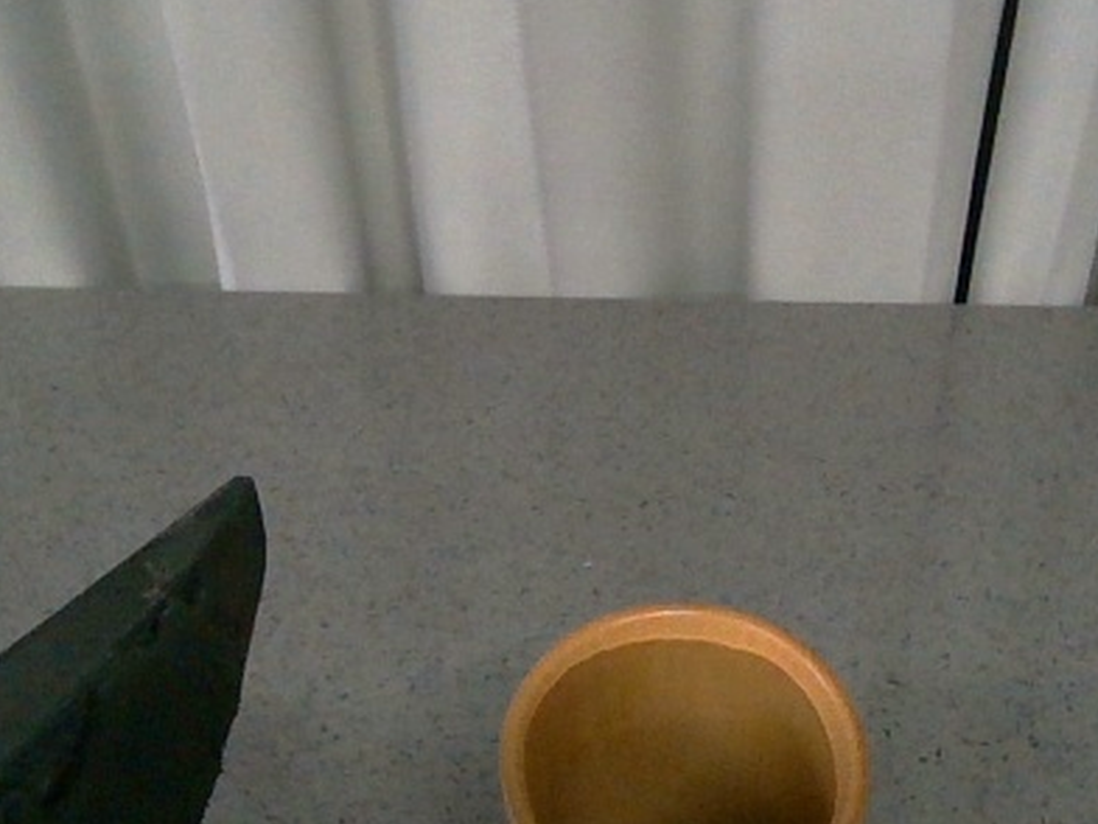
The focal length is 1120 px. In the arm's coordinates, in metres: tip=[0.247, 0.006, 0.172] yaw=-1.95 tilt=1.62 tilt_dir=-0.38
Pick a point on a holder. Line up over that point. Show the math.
Holder: pixel (682, 766)
Spot straight below the gripper: below the image
Offset right in the image ≈ 0.004 m
Offset up in the image ≈ 0.128 m
Image right, in the arm's axes = (cos(yaw), sin(yaw)) = (cos(-1.95), sin(-1.95)) = (-0.370, -0.929)
Image up, in the arm's axes = (-sin(yaw), cos(yaw)) = (0.929, -0.370)
Move = offset right × image right + offset up × image up = 0.004 × (-0.370, -0.929) + 0.128 × (0.929, -0.370) = (0.117, -0.051) m
Goal = tip + move = (0.247, 0.006) + (0.117, -0.051) = (0.364, -0.045) m
Distance to move = √(0.117² + (-0.051)²) = 0.128 m
Lined up before moving (within 0.02 m)? 0.128 ≥ 0.02, so no
